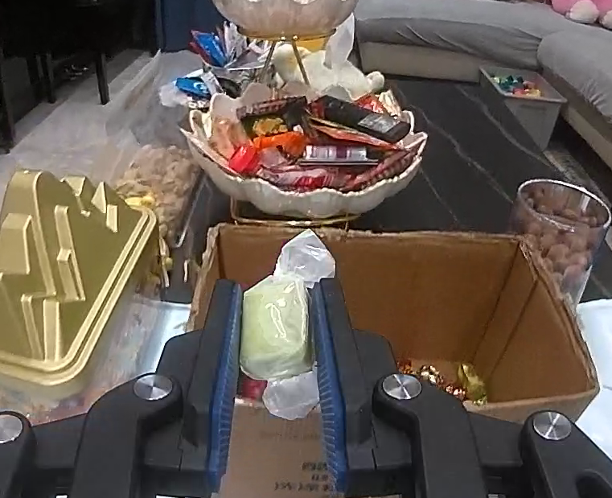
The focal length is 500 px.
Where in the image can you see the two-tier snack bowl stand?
(304, 186)

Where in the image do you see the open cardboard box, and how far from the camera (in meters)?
(540, 314), 0.321 meters

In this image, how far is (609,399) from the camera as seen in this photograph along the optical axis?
1.303 ft

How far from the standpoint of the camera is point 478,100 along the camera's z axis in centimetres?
98.5

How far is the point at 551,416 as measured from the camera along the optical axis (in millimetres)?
72

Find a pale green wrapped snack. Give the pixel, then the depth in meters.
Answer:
[276,329], 0.116 meters

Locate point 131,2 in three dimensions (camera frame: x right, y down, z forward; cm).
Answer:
(-82.4, -114.5, 201.4)

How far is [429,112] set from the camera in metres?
0.91

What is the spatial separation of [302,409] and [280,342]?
1.8 centimetres

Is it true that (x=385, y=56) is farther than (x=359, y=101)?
Yes

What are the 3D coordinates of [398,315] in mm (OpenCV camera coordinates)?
(74, 55, 392)

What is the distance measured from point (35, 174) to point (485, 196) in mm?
586

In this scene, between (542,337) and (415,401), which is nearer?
(415,401)

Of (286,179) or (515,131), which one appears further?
(515,131)

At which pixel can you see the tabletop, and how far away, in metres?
(465,136), 0.834 metres

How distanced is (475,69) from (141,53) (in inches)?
69.57

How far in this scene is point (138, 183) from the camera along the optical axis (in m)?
0.62

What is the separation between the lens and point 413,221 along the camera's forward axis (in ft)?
2.06

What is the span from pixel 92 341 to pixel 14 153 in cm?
155.1

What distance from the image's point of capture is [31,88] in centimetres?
176.7

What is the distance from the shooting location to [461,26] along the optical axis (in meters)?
1.69
